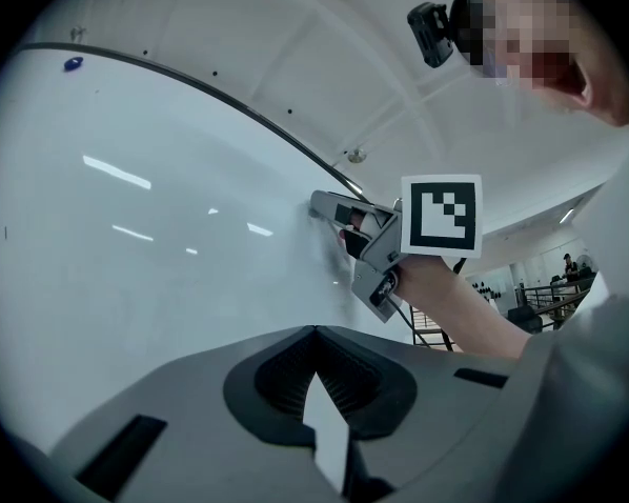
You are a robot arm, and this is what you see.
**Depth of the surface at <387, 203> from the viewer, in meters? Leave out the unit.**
3.120

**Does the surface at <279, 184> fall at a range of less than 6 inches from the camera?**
nope

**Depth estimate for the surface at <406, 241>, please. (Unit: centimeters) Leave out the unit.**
11.8

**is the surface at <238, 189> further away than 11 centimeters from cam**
yep

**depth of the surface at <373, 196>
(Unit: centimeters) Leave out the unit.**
298.8

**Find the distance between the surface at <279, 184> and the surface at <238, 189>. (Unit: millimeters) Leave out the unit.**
59

